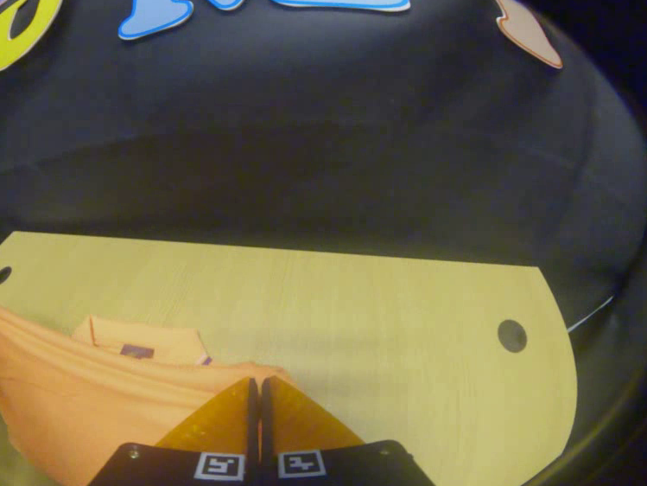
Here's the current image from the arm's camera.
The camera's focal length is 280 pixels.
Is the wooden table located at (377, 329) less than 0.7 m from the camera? yep
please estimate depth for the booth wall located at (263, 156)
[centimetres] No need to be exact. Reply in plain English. The camera is separated from the booth wall located at (263, 156) by 32 cm.
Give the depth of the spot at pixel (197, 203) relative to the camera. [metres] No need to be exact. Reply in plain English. The camera sees the spot at pixel (197, 203) at a depth of 0.37 m.
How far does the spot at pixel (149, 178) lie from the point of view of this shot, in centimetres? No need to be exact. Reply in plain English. The spot at pixel (149, 178) has a depth from the camera of 34 cm.
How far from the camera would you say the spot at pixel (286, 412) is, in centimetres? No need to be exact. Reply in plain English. The spot at pixel (286, 412) is at a depth of 10 cm.
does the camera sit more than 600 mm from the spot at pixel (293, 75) nope
